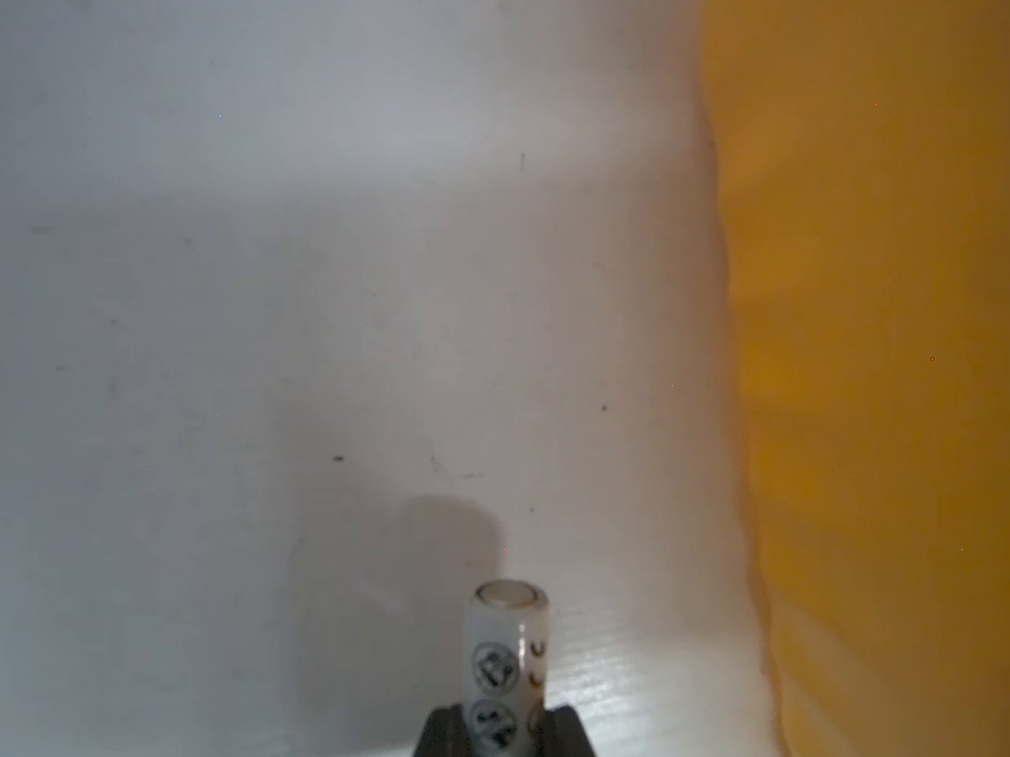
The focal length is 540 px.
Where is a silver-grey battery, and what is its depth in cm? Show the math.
Location: (510, 608)
Opposite edges: (470, 743), (538, 744)
Apparent size = √((538 − 470)² + (744 − 743)²) = 68 px
Real size ≈ 1.1 cm
Depth = focal length × real size ÷ apparent size = 540 × 1.1 ÷ 68 = 8.7 cm
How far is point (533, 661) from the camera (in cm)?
8.3
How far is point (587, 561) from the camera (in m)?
0.102
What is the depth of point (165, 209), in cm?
8.4
